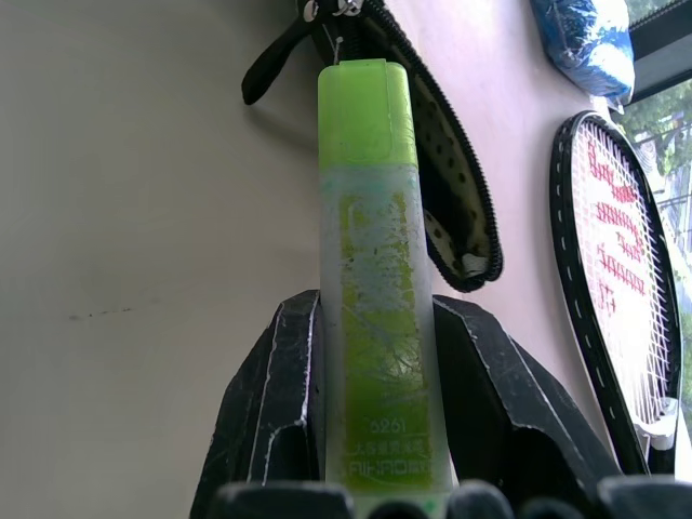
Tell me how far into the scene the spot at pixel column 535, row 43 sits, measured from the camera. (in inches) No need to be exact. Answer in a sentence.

The estimated depth of the spot at pixel column 535, row 43 from the camera is 17 in.

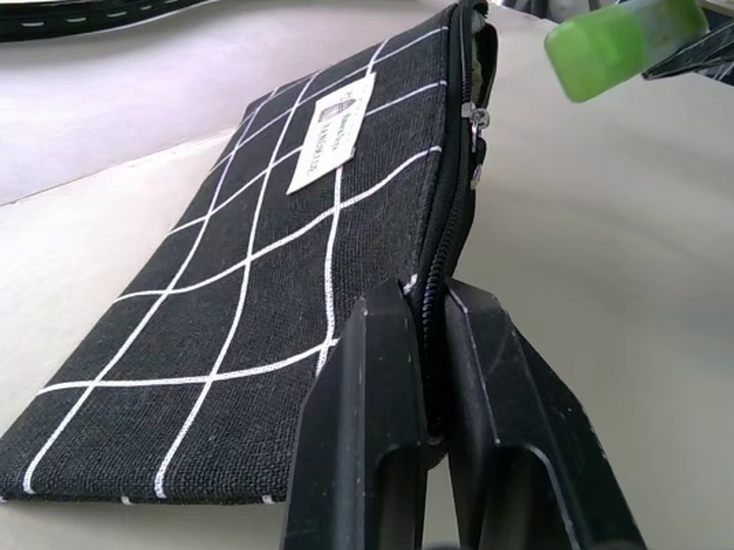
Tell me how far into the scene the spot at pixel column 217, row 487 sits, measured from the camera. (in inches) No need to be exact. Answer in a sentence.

The estimated depth of the spot at pixel column 217, row 487 from the camera is 4 in.

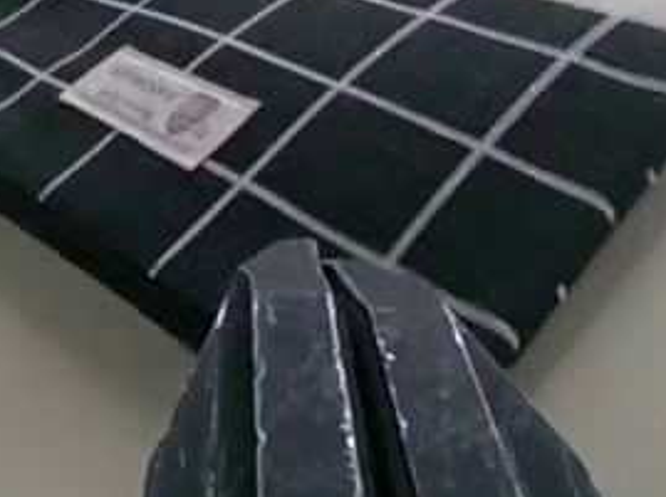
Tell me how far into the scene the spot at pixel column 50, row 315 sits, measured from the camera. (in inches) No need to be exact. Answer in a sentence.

The estimated depth of the spot at pixel column 50, row 315 from the camera is 8 in.

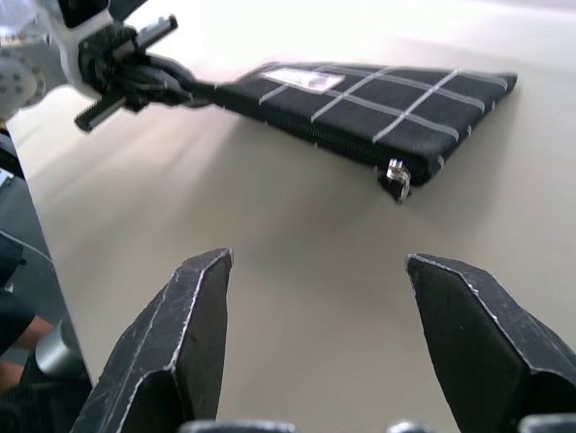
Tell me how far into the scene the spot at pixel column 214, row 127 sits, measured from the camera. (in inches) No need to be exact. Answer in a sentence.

The estimated depth of the spot at pixel column 214, row 127 from the camera is 13 in.

